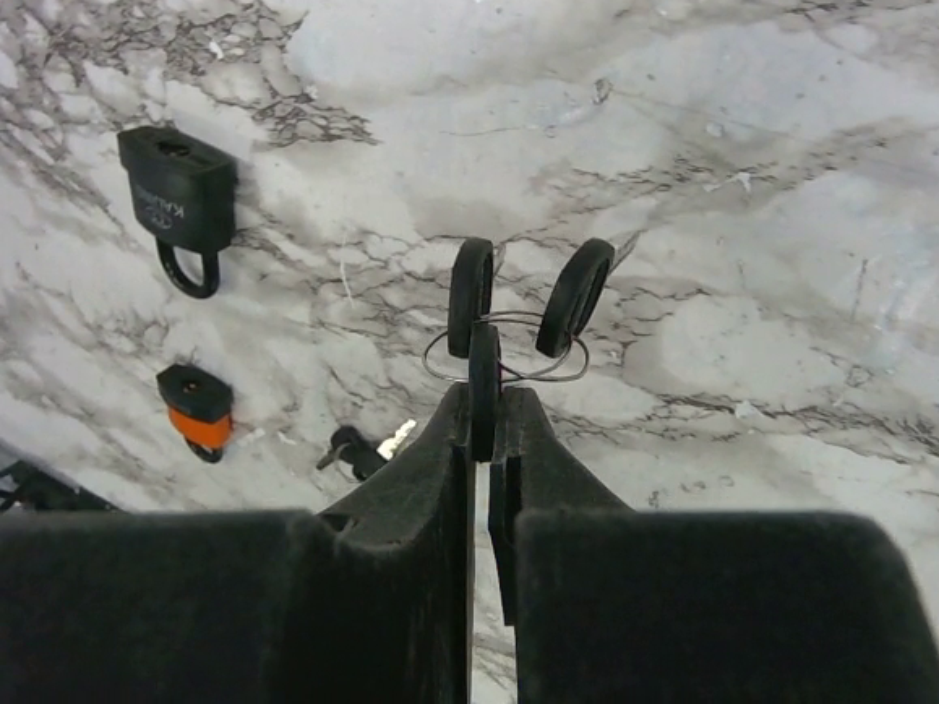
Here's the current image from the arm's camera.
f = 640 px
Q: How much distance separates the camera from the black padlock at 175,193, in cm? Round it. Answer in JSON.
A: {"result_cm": 30}
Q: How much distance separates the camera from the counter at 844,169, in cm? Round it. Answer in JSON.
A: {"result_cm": 20}
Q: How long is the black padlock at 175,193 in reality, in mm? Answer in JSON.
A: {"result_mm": 88}
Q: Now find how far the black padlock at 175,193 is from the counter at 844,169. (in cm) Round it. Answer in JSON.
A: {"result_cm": 28}
